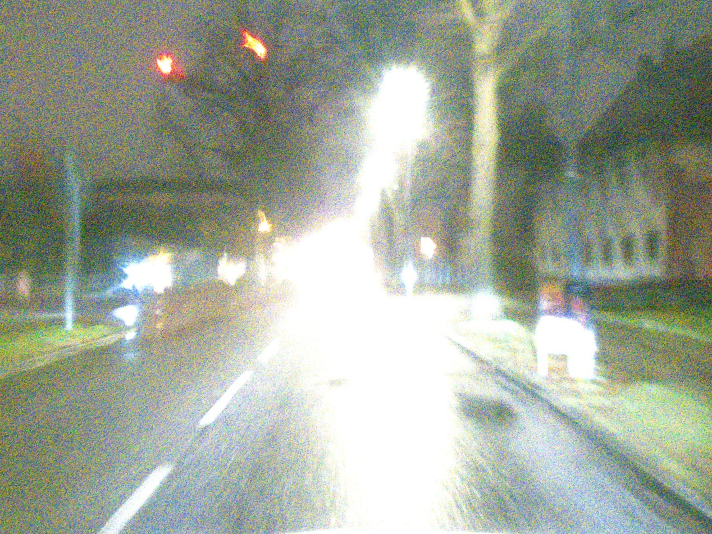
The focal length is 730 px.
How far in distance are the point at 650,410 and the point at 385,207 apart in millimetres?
43157

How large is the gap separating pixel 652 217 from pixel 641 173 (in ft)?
8.83

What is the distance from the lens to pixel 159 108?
41916 mm

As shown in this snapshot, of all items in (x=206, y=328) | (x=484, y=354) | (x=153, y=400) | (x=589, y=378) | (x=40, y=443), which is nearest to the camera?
(x=40, y=443)

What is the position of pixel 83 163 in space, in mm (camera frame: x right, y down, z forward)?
(-5522, -1996, 14771)

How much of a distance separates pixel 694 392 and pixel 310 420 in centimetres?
390

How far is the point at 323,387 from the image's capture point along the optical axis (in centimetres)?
897

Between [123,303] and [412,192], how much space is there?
1721 centimetres

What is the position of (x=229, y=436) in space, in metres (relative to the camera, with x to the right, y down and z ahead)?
(-1.13, 1.44, 6.49)

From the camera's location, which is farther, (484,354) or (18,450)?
(484,354)

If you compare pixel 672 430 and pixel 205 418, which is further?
pixel 205 418

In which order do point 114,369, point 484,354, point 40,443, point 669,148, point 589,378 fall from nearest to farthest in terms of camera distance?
1. point 40,443
2. point 589,378
3. point 114,369
4. point 484,354
5. point 669,148

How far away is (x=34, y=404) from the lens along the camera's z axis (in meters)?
8.16

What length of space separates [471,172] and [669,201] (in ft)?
75.9

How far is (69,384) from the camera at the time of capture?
371 inches

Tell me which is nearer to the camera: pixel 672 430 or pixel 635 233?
pixel 672 430

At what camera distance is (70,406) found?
7.96 meters

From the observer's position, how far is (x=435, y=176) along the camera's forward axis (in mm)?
39248

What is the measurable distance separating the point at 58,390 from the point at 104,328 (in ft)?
23.8

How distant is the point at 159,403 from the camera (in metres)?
8.02

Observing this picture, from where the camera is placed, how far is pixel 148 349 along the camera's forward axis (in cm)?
1311

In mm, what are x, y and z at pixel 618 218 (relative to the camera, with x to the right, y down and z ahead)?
(14776, -2609, 40682)

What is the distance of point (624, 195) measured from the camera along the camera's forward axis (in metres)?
40.2
